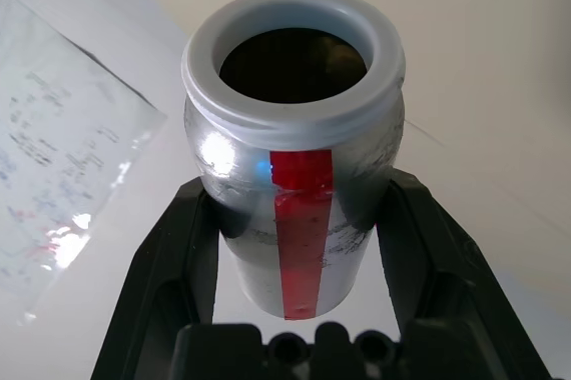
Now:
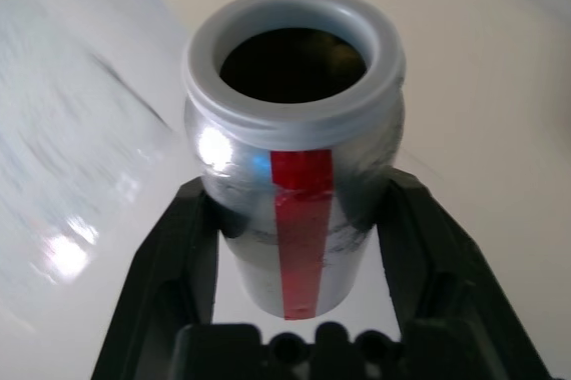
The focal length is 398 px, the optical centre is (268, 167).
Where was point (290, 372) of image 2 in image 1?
on the gripper
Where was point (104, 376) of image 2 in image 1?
on the gripper
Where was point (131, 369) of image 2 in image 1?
on the gripper
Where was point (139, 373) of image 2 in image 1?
on the gripper
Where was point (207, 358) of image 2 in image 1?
on the gripper
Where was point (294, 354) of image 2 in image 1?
on the gripper
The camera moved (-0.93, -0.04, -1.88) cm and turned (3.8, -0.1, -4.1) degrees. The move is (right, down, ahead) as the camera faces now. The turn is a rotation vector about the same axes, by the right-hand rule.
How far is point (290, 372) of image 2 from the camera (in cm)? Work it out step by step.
In image 1: it moves with the camera, so can't triangulate
Depth: about 5.7 cm
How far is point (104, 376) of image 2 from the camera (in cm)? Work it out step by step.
In image 1: it moves with the camera, so can't triangulate
Depth: about 6.3 cm
